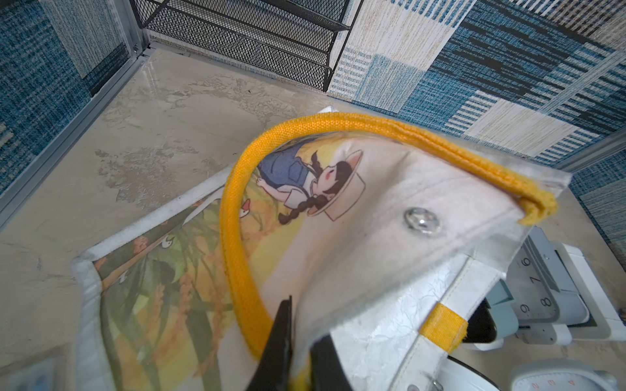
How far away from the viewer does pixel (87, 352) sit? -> around 20.9 cm
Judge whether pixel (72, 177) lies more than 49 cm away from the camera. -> nope
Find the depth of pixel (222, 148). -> around 38.2 cm
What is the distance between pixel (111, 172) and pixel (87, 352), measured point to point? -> around 21.0 cm
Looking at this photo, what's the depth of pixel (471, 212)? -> around 7.7 cm
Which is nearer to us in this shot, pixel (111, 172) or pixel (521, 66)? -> pixel (111, 172)
